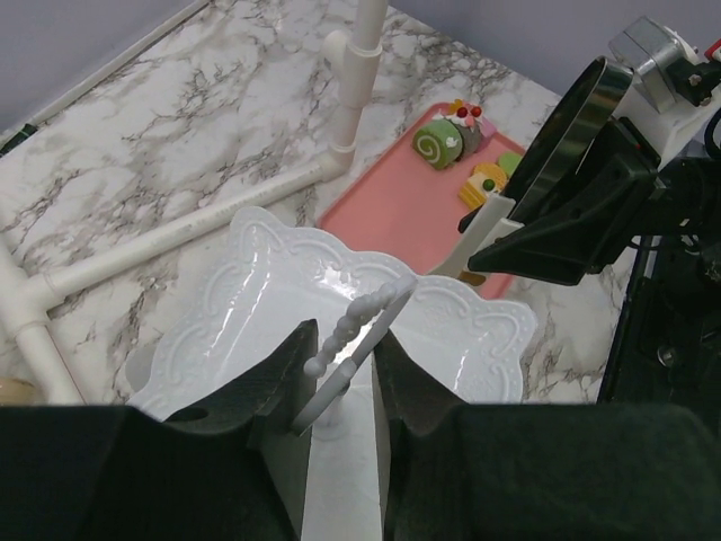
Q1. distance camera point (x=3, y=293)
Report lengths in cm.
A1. approx. 39.2 centimetres

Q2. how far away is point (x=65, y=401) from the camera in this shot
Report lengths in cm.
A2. approx. 36.9 centimetres

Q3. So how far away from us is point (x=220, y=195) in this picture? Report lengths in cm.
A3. approx. 51.3 centimetres

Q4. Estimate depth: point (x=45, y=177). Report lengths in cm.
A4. approx. 48.4 centimetres

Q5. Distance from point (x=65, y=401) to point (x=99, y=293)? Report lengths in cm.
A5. approx. 11.4 centimetres

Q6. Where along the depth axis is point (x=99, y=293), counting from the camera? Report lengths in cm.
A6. approx. 44.0 centimetres

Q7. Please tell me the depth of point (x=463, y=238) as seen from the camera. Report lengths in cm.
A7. approx. 34.4 centimetres

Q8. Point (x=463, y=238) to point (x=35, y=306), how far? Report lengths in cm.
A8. approx. 38.5 centimetres

